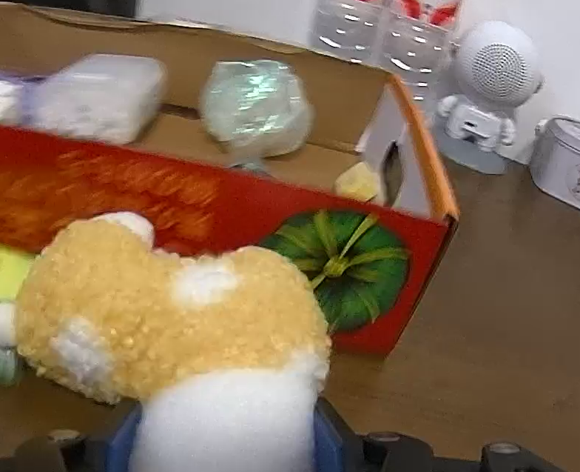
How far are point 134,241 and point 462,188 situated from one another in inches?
12.92

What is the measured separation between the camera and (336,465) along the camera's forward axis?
0.316 ft

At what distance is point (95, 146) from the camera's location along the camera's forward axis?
187 mm

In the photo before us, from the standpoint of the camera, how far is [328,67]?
0.39m

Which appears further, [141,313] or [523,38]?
[523,38]

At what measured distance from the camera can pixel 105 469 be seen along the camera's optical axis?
0.09 m

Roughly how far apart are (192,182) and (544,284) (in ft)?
0.81

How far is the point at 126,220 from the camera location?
7.30 inches

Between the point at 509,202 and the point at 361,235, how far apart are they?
282 mm

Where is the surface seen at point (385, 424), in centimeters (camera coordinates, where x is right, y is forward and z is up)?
(3.8, 20.3, -7.2)

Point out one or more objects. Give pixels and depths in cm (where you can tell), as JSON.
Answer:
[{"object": "open red cardboard box", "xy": [106, 187], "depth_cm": 19.6}, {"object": "clear lidded plastic tub", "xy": [102, 98]}, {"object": "white round-headed robot speaker", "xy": [490, 90], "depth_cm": 44.9}]

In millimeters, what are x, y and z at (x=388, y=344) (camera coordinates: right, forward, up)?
(42, 226, -44)

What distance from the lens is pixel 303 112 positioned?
1.163 ft

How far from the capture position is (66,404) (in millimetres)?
173

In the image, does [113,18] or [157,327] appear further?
[113,18]

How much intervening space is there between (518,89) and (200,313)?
1.331 feet

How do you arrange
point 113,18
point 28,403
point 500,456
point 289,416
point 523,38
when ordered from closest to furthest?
point 500,456 → point 289,416 → point 28,403 → point 113,18 → point 523,38

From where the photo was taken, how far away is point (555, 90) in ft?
1.65
